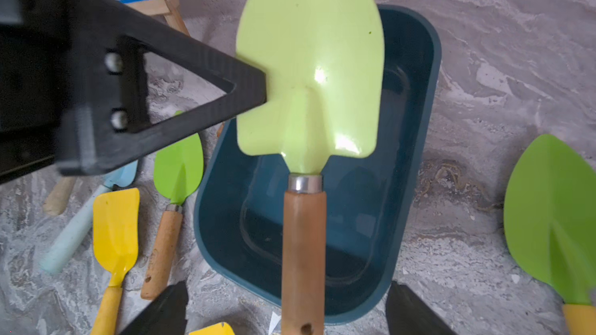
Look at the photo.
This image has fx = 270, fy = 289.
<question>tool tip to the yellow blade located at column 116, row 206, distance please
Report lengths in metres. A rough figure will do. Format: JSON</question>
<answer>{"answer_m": 0.31}</answer>
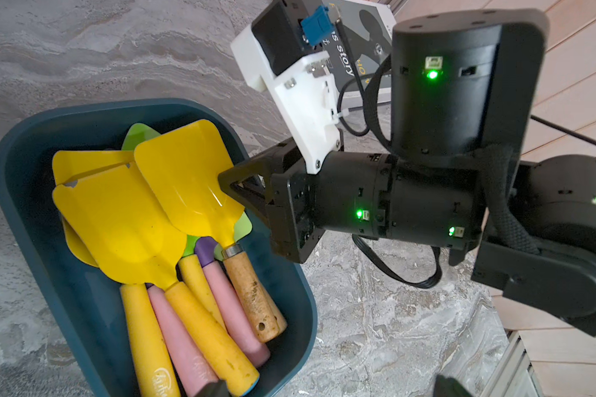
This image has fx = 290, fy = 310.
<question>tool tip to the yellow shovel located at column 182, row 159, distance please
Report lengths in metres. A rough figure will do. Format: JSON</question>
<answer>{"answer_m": 0.21}</answer>
